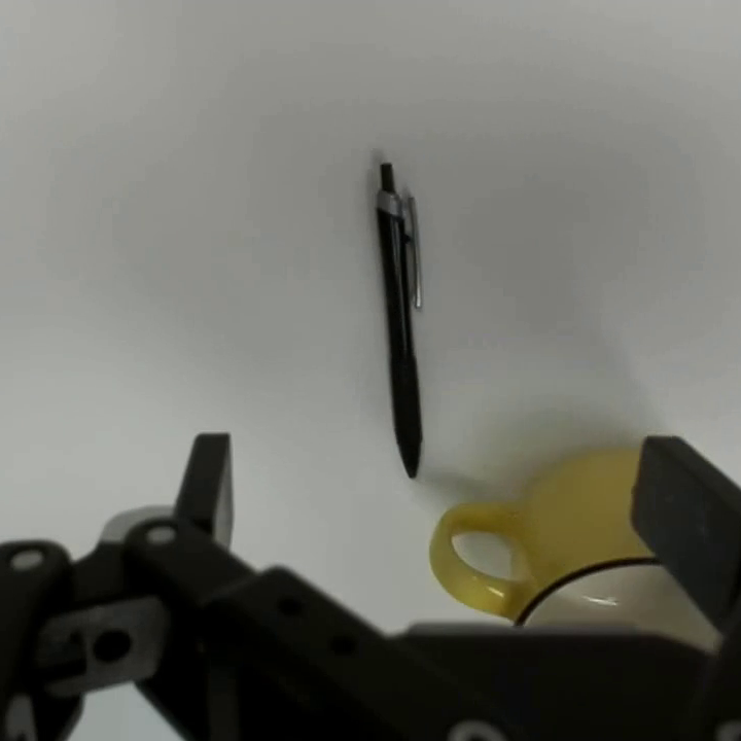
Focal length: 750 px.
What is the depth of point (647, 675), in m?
0.089
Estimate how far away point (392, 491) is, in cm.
36.0
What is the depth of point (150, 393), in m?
0.370
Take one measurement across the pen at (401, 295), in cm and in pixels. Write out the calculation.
True size ≈ 13.8 cm
Edges: (392, 167), (415, 475)
Size in the image = √((415 − 392)² + (475 − 167)²) = 309 px
